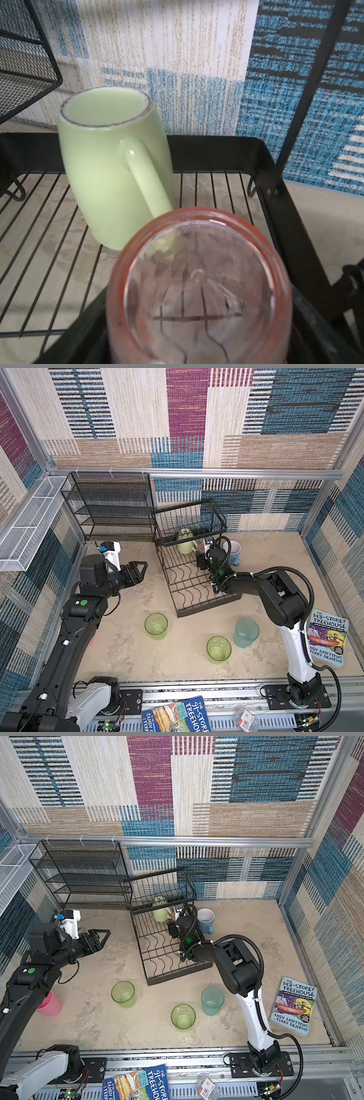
| depth at the pale green mug near 104,177 | 0.13 m |
| estimated depth of the spot at 205,184 | 0.25 m |
| the spot at 119,231 z-depth | 0.17 m |
| the spot at 282,199 camera distance | 0.18 m |
